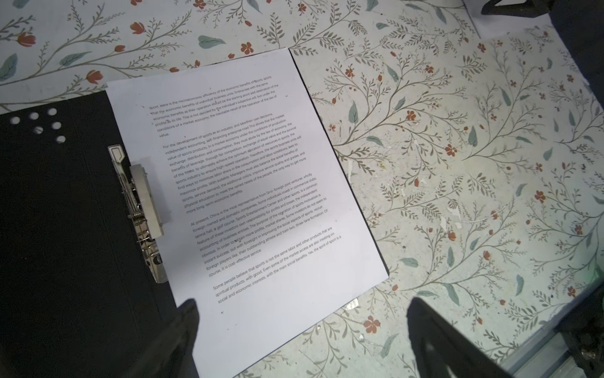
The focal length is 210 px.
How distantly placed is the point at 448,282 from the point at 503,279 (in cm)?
8.8

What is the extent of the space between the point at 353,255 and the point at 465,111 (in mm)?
282

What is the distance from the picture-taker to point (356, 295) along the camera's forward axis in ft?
0.785

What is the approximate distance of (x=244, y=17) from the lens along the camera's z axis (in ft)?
0.935

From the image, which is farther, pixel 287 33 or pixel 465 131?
pixel 465 131

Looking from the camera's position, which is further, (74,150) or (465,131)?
(465,131)

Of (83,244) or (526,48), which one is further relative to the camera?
(526,48)

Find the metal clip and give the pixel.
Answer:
(144, 202)

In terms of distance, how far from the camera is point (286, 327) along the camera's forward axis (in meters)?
0.219

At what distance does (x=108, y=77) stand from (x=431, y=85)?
427 mm

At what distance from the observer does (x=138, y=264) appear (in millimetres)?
204

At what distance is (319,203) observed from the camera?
0.825ft

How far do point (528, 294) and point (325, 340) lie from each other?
0.951 ft

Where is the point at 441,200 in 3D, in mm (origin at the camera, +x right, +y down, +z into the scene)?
(190, 15, 290)

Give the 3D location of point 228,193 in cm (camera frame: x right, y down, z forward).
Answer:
(-8.0, 0.5, 23.2)

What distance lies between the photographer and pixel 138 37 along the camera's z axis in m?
0.251

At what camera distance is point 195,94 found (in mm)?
246

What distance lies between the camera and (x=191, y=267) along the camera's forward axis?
8.22 inches
